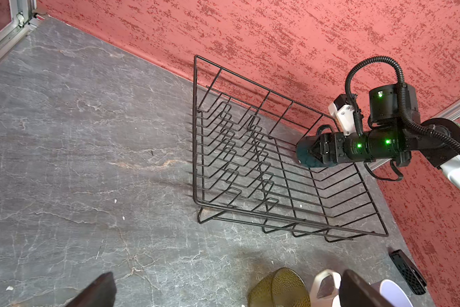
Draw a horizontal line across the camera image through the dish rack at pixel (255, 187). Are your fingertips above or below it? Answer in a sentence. In the camera image, the fingertips are below the dish rack at pixel (255, 187).
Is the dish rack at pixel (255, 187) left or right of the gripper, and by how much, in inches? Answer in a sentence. Relative to the jaws, the side-to-side position of the dish rack at pixel (255, 187) is 2.8 in to the right.
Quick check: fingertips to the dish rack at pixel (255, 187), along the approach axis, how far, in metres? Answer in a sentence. The along-axis distance from the fingertips to the dish rack at pixel (255, 187) works out to 0.381 m.
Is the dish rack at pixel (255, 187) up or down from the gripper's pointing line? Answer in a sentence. To aim directly at the dish rack at pixel (255, 187), the end effector must shift, in its own frame, down.
